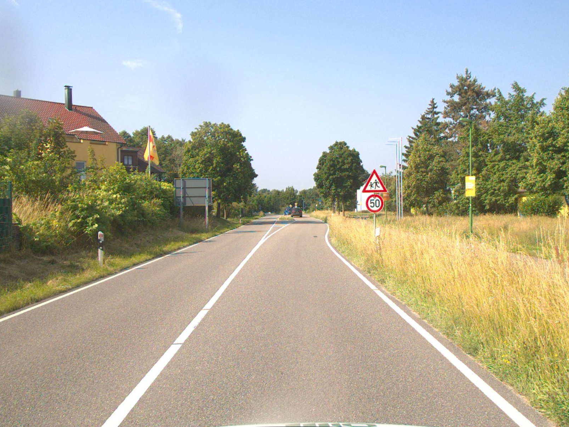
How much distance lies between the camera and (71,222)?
19019 mm

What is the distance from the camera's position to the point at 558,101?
33.8 metres

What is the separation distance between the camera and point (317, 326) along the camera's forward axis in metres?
7.55

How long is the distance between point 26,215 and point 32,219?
1.92 feet

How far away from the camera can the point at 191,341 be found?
6755 millimetres

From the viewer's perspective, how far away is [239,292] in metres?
10.6

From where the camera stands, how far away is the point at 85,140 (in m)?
46.6

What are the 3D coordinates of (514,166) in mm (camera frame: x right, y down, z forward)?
(20224, -3945, 49943)

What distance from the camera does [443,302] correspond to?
808 centimetres

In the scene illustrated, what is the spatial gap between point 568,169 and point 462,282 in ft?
95.6

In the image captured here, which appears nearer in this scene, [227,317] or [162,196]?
[227,317]

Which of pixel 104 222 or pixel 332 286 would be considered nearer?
pixel 332 286

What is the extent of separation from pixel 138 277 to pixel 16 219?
16.8 feet

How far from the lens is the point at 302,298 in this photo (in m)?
9.87

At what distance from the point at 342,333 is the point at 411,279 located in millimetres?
3396

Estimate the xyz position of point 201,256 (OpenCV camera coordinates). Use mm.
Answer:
(-2775, 1357, 19367)

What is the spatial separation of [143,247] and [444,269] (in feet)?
56.5

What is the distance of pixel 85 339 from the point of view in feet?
23.1

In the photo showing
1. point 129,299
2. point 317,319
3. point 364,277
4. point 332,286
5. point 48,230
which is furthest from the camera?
point 48,230

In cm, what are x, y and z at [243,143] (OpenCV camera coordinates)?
(-463, -747, 6466)

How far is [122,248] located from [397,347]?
17.2 m

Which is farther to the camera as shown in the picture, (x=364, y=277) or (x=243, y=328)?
(x=364, y=277)

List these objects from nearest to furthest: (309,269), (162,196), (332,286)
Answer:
1. (332,286)
2. (309,269)
3. (162,196)
